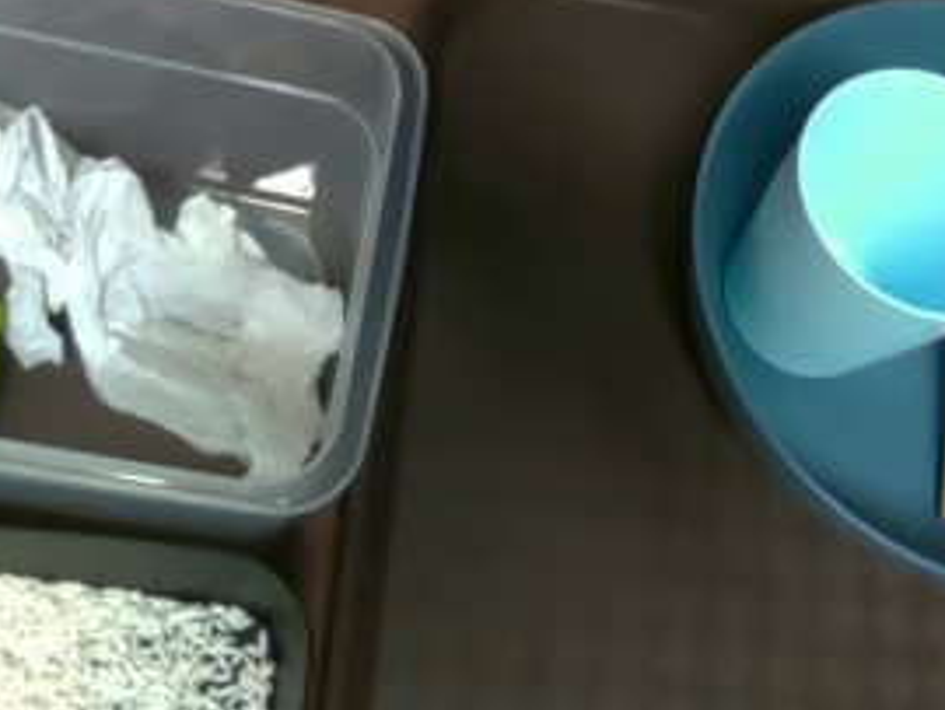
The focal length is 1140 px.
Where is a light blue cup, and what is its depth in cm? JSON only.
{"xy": [901, 236], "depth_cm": 36.0}
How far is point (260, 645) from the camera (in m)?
0.331
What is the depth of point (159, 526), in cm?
33.7
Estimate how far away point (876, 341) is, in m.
0.325
